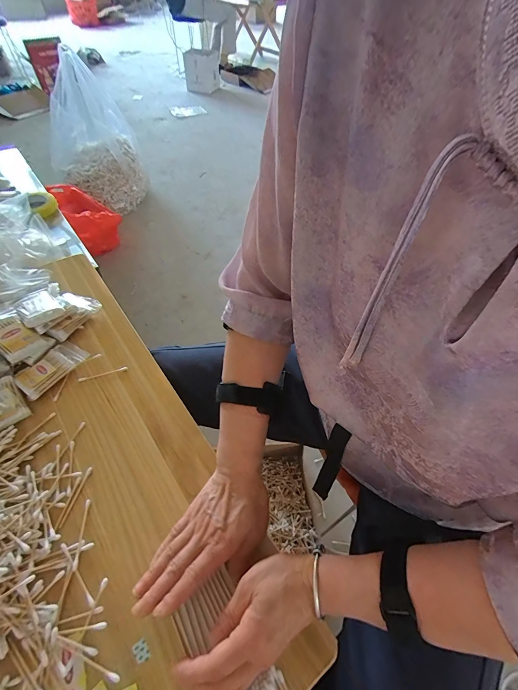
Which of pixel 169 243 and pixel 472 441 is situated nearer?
pixel 472 441

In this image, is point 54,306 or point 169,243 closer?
point 54,306

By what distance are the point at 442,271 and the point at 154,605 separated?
14.64 inches

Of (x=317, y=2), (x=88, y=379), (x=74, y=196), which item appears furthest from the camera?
(x=74, y=196)

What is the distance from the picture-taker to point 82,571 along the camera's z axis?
0.344 m

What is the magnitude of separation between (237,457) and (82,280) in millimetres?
517

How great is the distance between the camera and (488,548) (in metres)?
0.254

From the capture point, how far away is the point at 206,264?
1401 mm

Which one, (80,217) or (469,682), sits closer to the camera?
(469,682)

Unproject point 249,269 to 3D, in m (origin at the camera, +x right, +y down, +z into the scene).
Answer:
(-0.010, -0.079, 0.337)

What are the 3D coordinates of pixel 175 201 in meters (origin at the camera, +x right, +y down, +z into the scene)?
(-0.425, -0.734, 1.644)

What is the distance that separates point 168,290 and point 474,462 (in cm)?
123.9

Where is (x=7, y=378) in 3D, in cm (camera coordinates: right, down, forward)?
(-36.2, 4.8, 46.6)

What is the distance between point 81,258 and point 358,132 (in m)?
0.664

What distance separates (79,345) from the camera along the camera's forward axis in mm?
521

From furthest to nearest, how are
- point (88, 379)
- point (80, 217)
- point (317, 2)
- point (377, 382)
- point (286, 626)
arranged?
point (80, 217), point (88, 379), point (286, 626), point (377, 382), point (317, 2)

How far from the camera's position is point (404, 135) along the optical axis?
0.165 m

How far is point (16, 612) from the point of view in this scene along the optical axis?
1.023 feet

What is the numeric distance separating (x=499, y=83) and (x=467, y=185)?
3.8cm

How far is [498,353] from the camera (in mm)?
156

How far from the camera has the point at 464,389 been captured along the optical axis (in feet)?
0.582

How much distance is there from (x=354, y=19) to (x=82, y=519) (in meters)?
0.501

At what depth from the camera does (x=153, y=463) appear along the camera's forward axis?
42.5 cm
